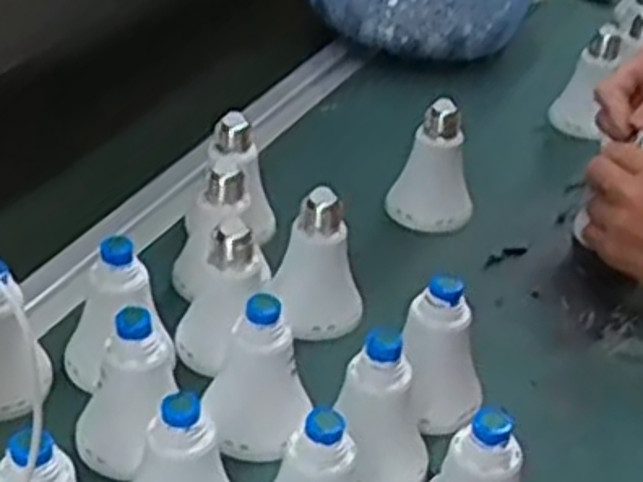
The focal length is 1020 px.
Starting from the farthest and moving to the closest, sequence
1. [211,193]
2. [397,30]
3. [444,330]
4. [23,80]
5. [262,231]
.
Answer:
[397,30]
[23,80]
[262,231]
[211,193]
[444,330]

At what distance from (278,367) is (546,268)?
0.931ft

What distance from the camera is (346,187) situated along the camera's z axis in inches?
33.16

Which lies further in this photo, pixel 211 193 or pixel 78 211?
pixel 78 211

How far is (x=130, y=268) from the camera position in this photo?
0.58 m

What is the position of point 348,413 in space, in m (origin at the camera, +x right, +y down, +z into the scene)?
(0.014, 0.090, 0.532)

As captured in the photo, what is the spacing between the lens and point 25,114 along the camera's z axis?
2.969 feet

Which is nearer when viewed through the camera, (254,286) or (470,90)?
(254,286)

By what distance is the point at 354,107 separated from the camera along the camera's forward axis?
37.28 inches

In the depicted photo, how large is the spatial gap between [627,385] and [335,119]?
15.25 inches

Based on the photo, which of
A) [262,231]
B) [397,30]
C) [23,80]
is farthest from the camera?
[397,30]

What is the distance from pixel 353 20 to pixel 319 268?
0.44 metres

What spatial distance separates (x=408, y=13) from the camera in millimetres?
1018

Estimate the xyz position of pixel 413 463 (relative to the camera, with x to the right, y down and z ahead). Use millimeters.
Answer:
(50, 120, 551)

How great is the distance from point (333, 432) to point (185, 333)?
0.18 meters

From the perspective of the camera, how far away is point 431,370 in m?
0.58

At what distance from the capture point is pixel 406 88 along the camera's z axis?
39.80 inches

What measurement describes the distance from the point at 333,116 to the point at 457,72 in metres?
0.19

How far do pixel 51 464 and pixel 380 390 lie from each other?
0.17 m

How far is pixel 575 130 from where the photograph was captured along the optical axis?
935 millimetres

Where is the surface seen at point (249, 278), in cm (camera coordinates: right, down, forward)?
(-4.3, 2.2, 60.4)

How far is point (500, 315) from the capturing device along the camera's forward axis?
677 mm

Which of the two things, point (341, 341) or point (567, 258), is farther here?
point (567, 258)
